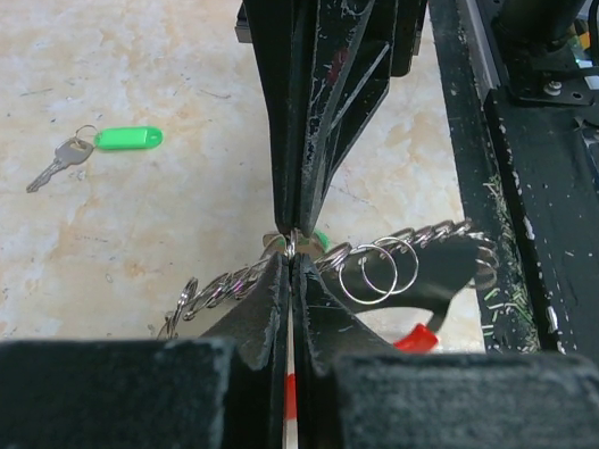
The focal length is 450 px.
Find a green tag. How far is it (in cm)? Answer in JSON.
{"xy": [129, 136], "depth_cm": 32.2}
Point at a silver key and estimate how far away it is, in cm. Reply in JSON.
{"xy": [75, 150], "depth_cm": 31.9}
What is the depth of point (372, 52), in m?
0.165
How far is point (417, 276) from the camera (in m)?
0.178
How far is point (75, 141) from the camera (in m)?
0.324
